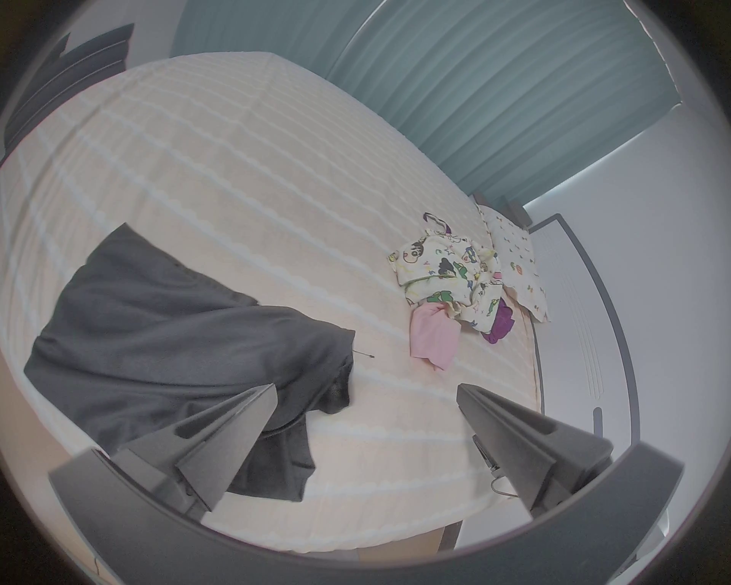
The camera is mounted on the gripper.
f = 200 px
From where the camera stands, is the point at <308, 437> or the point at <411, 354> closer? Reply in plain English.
For the point at <308, 437> versus the point at <411, 354>, closer to the camera is the point at <308, 437>.

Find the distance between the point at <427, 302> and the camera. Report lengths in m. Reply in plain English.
The z-distance from the camera to the point at <427, 302> is 0.353 meters.

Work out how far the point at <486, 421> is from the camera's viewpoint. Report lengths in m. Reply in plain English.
The z-distance from the camera to the point at <486, 421> is 0.063 meters.

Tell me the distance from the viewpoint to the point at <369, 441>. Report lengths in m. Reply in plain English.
Measured from the camera, the point at <369, 441> is 0.219 meters away.

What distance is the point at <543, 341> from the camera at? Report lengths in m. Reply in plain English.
From the lens, the point at <543, 341> is about 0.779 meters away.

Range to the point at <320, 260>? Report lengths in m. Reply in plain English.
The camera depth at the point at <320, 260> is 0.283 meters.

